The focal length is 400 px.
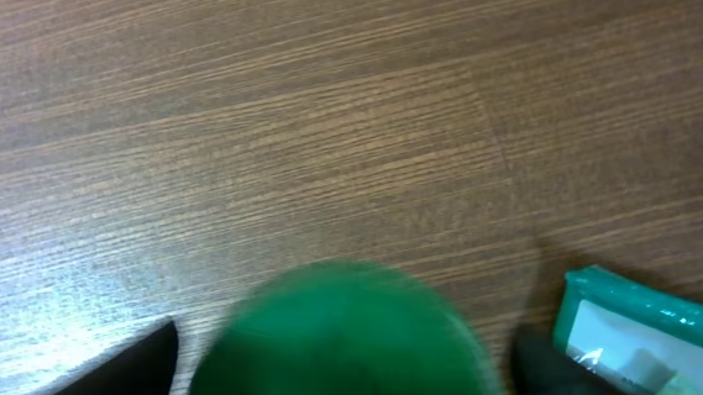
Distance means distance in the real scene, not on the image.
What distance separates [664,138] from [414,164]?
0.106 meters

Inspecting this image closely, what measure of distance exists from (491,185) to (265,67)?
124 millimetres

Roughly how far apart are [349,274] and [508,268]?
66 millimetres

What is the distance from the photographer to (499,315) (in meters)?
0.163

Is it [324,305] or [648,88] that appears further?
[648,88]

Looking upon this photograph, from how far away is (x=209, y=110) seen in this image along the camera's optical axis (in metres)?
0.199

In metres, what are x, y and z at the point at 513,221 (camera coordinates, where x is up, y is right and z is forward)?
(-0.010, 0.069, 0.171)

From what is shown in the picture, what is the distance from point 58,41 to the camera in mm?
220

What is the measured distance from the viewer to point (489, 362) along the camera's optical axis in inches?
6.27

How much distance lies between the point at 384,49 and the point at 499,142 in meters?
0.071

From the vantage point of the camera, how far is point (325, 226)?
179 mm

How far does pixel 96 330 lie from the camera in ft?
0.588

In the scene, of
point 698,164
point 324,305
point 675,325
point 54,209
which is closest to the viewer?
point 324,305

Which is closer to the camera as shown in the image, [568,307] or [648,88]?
[568,307]

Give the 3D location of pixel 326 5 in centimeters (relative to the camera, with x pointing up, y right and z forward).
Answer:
(10.0, -1.3, 20.6)

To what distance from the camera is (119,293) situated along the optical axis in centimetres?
18.2

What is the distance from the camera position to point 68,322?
0.181 metres

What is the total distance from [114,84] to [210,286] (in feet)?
0.402

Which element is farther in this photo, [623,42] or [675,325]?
[623,42]

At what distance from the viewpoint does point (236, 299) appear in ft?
0.576

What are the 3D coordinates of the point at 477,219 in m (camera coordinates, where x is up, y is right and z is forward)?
(-0.009, 0.054, 0.173)

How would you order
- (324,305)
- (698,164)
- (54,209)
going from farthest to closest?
1. (54,209)
2. (698,164)
3. (324,305)

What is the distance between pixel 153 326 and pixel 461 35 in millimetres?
197
